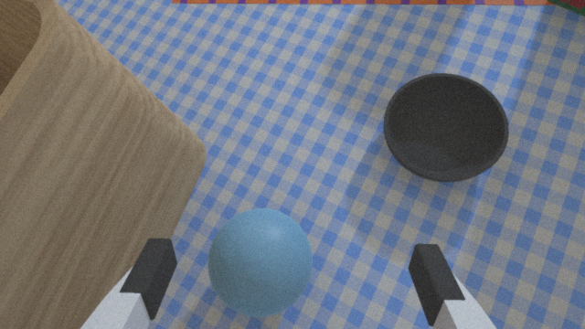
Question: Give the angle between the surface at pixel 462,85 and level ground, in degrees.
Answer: 81°

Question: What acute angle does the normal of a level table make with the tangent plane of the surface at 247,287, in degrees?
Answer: 65°

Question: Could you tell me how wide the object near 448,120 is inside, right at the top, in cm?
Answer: 7.3 cm

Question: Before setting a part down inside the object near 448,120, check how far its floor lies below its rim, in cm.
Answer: 2.0 cm

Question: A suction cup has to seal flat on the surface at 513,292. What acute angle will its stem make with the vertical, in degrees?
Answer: 0°

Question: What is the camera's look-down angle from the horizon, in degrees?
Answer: 70°

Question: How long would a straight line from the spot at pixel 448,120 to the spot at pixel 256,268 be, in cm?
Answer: 17.3 cm

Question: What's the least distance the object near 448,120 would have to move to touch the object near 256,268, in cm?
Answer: 7.8 cm

